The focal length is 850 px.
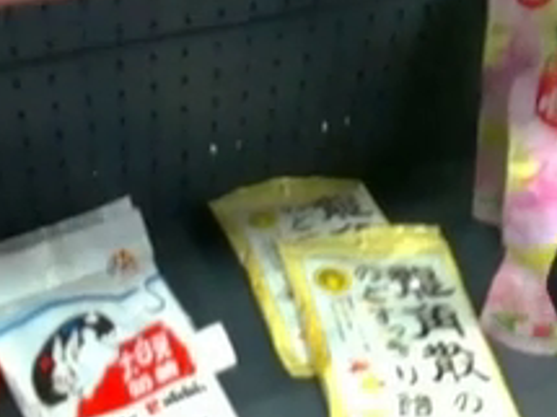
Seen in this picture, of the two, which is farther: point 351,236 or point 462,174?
point 462,174

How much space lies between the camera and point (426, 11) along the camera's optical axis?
0.679 meters

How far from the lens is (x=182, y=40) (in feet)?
1.980

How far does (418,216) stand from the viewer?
72.6 cm

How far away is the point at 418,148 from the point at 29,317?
15.17 inches

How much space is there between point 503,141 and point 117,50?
0.999 ft

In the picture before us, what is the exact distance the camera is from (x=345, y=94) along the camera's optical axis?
0.700m

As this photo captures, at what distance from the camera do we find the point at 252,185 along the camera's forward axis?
2.353 feet

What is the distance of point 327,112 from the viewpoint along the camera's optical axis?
0.704 m

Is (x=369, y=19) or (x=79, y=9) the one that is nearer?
(x=79, y=9)

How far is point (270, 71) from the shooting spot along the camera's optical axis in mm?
652

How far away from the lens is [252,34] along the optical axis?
625 mm

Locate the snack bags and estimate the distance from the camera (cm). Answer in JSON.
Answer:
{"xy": [112, 379], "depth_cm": 52.3}

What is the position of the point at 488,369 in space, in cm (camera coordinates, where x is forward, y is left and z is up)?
(59.4, -14.1, -11.2)

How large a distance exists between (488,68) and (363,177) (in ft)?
0.456

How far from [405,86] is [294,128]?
0.320ft

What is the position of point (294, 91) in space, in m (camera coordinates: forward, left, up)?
(0.675, -0.009, 0.087)
